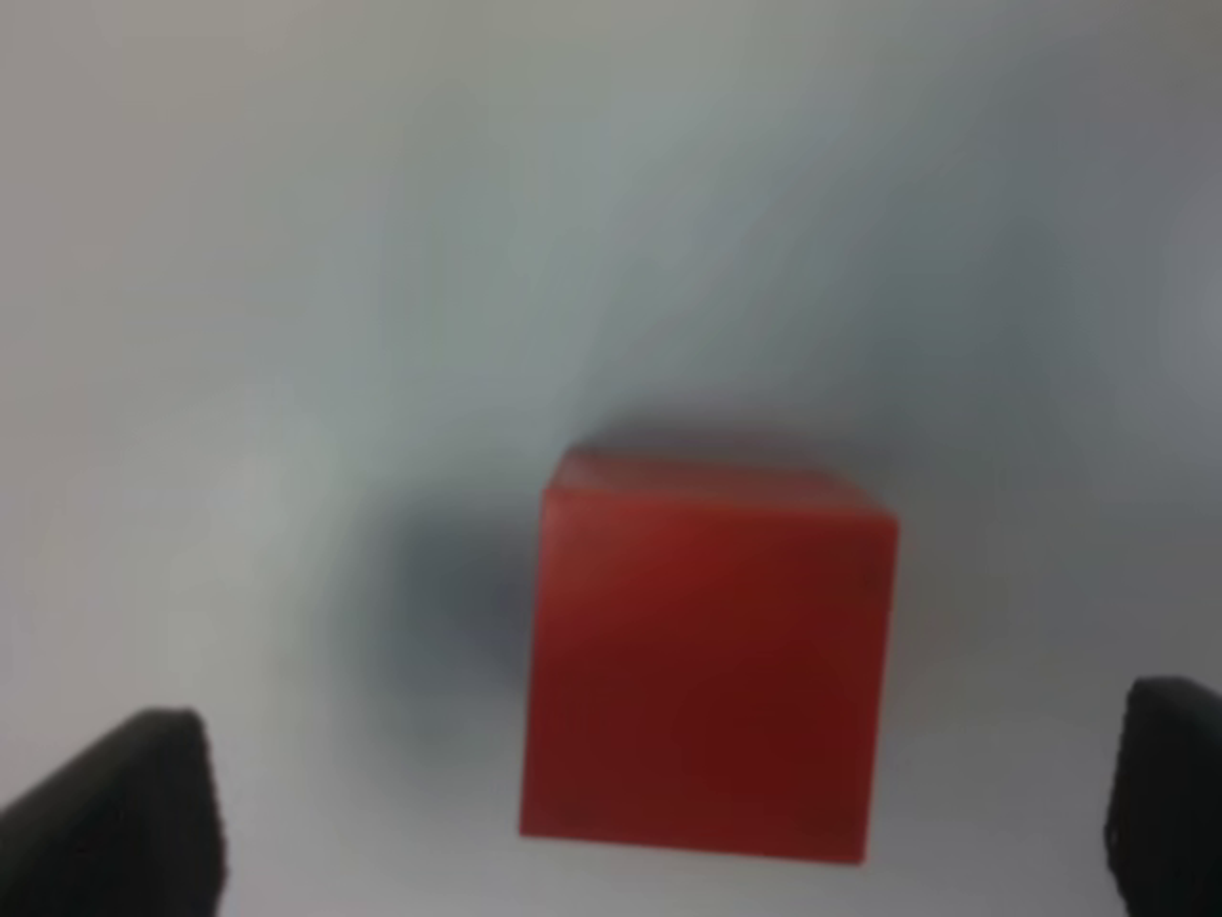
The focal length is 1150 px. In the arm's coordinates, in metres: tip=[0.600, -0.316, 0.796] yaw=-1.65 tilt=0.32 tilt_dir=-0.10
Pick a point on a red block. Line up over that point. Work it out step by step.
Red block: at (707, 652)
Spot straight below the gripper: (646, 722)
Error right in the image ≈ 0.007 m
Error up in the image ≈ 0.008 m
Image right, in the arm's axes = (cos(yaw), sin(yaw)) = (cos(-1.65), sin(-1.65)) = (-0.079, -0.997)
Image up, in the arm's axes = (-sin(yaw), cos(yaw)) = (0.997, -0.079)
Move = error right × image right + error up × image up = 0.007 × (-0.079, -0.997) + 0.008 × (0.997, -0.079) = (0.007, -0.008) m
New position = tip + move = (0.600, -0.316) + (0.007, -0.008) = (0.607, -0.324) m
Distance to move = √(0.007² + (-0.008)²) = 0.011 m
Already lined up (within 0.02 m)? 0.011 < 0.02, so yes
